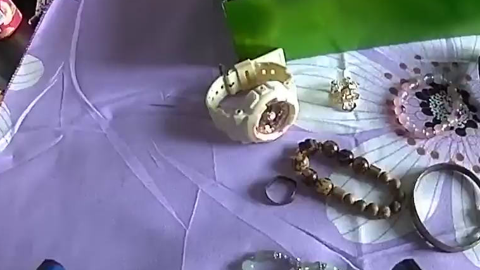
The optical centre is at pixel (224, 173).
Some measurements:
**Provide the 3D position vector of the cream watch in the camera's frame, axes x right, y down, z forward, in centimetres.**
(2.1, -2.2, 24.8)

